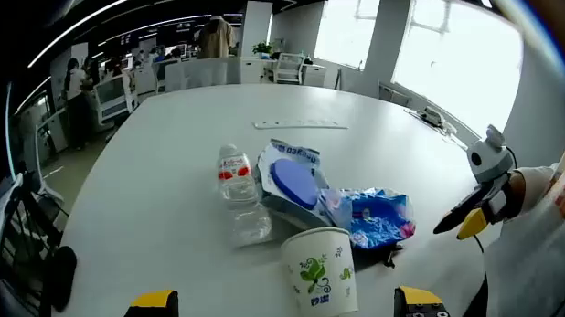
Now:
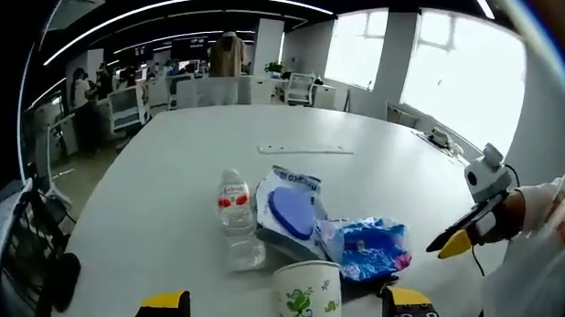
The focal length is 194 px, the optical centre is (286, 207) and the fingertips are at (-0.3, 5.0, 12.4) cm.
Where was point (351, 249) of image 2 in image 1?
[358, 218]
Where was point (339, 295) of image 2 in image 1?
[352, 263]
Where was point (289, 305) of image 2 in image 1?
[303, 275]
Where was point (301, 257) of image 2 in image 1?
[309, 225]
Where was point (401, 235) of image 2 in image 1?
[404, 204]
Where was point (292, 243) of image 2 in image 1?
[299, 211]
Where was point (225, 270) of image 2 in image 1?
[229, 245]
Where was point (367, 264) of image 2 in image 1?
[373, 232]
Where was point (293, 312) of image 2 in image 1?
[309, 282]
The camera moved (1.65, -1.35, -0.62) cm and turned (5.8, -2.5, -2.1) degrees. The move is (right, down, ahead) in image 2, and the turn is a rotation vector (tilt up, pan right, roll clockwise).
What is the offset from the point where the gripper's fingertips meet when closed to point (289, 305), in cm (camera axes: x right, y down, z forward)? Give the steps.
Match in image 1: (303, 275)
Lens distortion: small
Corrected for the turn = (303, 275) rotated by (-5.8, 2.5, 2.1) degrees = (309, 299)
Disparity in x = 309 - 289 = 20 px
Pixels from centre = 309 - 286 = 23 px
Depth = (focal length · move right - pixels from centre · move ahead) / disparity = (194 · 1.65 - 23 · (-0.62)) / 20 = (320.1 - (-14.26)) / 20 = 334.36 / 20 = 16.7 cm
Right of the camera ≈ 0.3 cm
Down from the camera ≈ 9.4 cm
Offset = (right, down, depth) - fingertips = (0.3, 9.4, 16.7) - (-0.3, 5.0, 12.4) = (0.6, 4.4, 4.3) cm
Between the fingers? no
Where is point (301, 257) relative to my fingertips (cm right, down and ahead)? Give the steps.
Match in image 1: (309, 225)
Lens distortion: small
Corrected for the turn = (309, 225) rotated by (-5.8, 2.5, 2.1) degrees = (317, 246)
Disparity in x = 317 - 301 = 16 px
Pixels from centre = 317 - 286 = 31 px
Depth = (focal length · move right - pixels from centre · move ahead) / disparity = (194 · 1.65 - 31 · (-0.62)) / 16 = (320.1 - (-19.22)) / 16 = 339.32 / 16 = 21.2 cm
Right of the camera = (x - centre x) · depth / focal length = (301 - 286) · 21.2 / 194 = 1.6 cm
Down from the camera = (y - centre y) · depth / focal length = (257 - 207) · 21.2 / 194 = 5.5 cm
Offset = (right, down, depth) - fingertips = (1.6, 5.5, 21.2) - (-0.3, 5.0, 12.4) = (1.9, 0.5, 8.8) cm
Between the fingers? no
